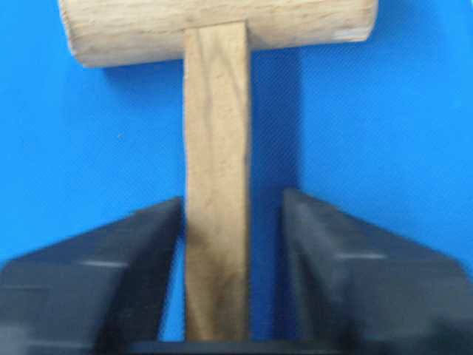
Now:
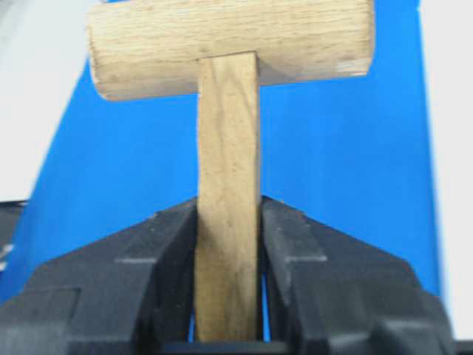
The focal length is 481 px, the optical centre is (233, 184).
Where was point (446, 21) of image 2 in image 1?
out of view
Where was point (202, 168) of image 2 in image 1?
moved
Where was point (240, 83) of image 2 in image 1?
moved
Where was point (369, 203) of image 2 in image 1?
[386, 45]
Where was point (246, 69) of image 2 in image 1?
moved
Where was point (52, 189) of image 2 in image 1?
out of view
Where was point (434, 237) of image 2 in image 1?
out of view
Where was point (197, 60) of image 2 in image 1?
moved
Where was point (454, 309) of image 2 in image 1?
out of view
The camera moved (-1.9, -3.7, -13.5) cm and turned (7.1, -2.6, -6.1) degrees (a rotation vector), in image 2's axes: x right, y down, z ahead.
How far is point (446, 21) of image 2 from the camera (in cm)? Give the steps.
Match in image 1: out of view, so can't triangulate
Depth ≈ 40.3 cm
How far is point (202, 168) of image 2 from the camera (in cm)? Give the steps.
Match in image 1: it moved, so can't triangulate
Depth ≈ 13.0 cm
